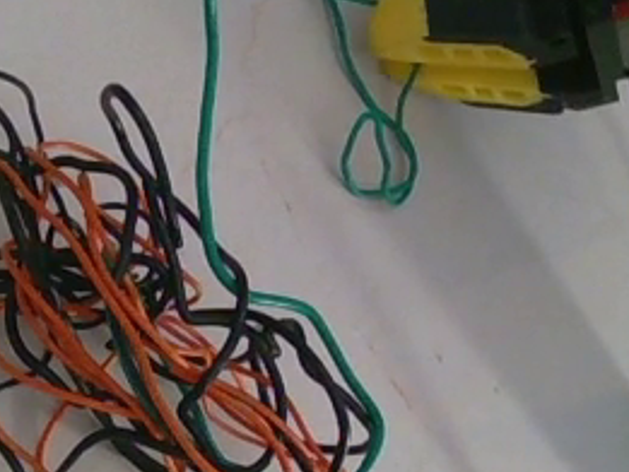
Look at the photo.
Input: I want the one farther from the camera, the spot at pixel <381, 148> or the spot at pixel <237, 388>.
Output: The spot at pixel <381, 148>
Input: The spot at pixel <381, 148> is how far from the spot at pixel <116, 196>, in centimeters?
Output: 12.9 cm
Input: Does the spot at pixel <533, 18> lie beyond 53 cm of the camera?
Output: No
